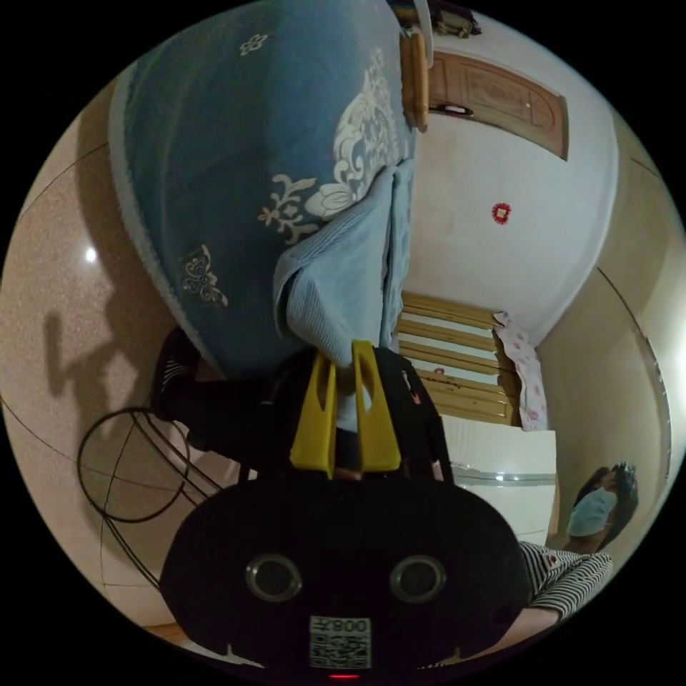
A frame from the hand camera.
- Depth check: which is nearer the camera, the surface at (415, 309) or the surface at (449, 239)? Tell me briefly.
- Looks like the surface at (449, 239).
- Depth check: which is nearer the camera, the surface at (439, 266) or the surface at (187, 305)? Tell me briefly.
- Looks like the surface at (187, 305).
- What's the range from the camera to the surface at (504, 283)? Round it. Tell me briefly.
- Around 2.3 metres.
